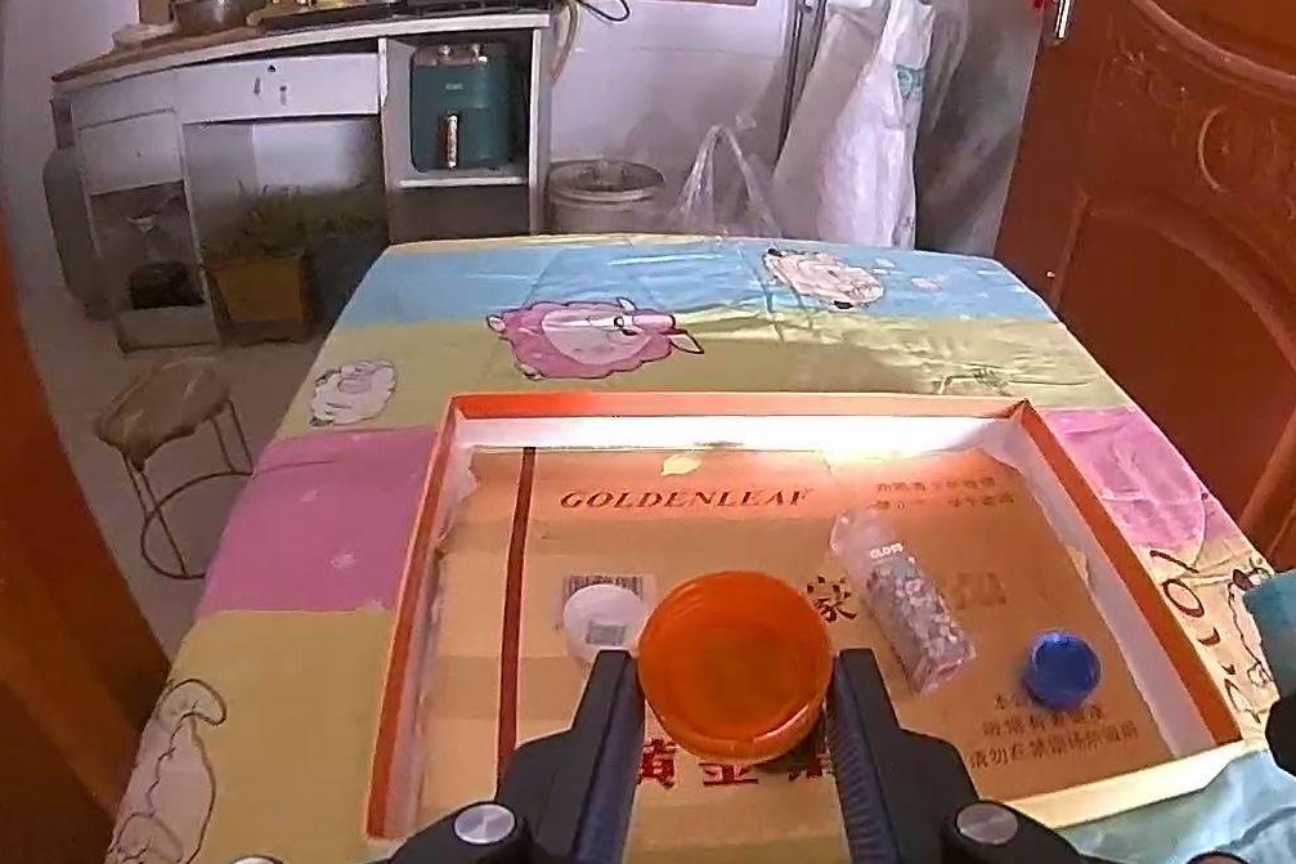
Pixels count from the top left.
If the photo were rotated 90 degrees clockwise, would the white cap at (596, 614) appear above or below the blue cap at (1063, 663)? above
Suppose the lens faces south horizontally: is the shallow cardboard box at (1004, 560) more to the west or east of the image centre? west
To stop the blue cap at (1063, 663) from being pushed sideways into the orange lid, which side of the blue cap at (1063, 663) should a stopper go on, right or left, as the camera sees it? left
